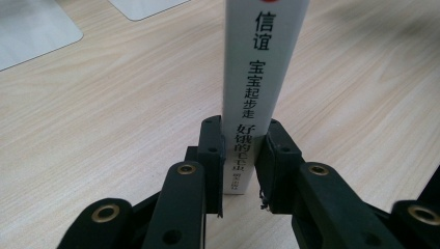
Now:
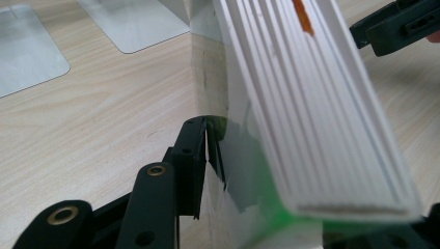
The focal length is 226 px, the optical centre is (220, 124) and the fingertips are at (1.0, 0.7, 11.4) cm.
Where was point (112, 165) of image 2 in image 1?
[127, 112]
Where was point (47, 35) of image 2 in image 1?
[60, 9]
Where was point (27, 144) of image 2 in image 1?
[50, 98]
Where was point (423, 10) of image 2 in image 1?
out of view
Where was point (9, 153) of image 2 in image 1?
[35, 105]
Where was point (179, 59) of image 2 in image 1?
[184, 23]
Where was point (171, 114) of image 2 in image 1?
[180, 69]
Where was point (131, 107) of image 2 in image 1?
[142, 64]
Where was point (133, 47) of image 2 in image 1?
[140, 15]
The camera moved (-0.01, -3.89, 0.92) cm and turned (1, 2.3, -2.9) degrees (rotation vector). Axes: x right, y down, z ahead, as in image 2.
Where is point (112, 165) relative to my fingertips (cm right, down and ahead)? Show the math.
Same point in image 1: (127, 112)
Lens distortion: small
With the camera's turn undone = (127, 112) rotated by (-1, -2.3, 2.9) degrees = (117, 111)
Disparity in y = 111 - 165 = -54 px
Pixels from centre = 111 - 124 = -13 px
Depth = (focal length * move down - pixels from centre * move ahead) / disparity = (226 * (-3.89) - (-13) * 0.92) / (-54) = (-879.14 - (-11.96)) / (-54) = -867.18 / (-54) = 16.1 cm
Right of the camera = (x - centre x) * depth / focal length = (112 - 220) * 16.1 / 226 = -7.7 cm
Down from the camera = (y - centre y) * depth / focal length = (165 - 124) * 16.1 / 226 = 2.9 cm
From the fingertips = (right, down, depth) - fingertips = (-7.7, 2.9, 16.1) - (1.0, 0.7, 11.4) = (-8.7, 2.2, 4.7) cm
Would the fingertips close on that exact spot? no
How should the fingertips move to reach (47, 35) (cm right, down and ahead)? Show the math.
Same point in image 1: (60, 9)
Lens distortion: small
With the camera's turn undone = (60, 9) rotated by (-1, -2.3, 2.9) degrees = (54, 2)
Disparity in y = 2 - 35 = -33 px
Pixels from centre = 2 - 124 = -122 px
Depth = (focal length * move down - pixels from centre * move ahead) / disparity = (226 * (-3.89) - (-122) * 0.92) / (-33) = (-879.14 - (-112.24)) / (-33) = -766.9 / (-33) = 23.2 cm
Right of the camera ~ -18.0 cm
Down from the camera ~ -9.2 cm
From the fingertips = (right, down, depth) - fingertips = (-18.0, -9.2, 23.2) - (1.0, 0.7, 11.4) = (-19.0, -9.9, 11.8) cm
Would the fingertips close on that exact spot? no
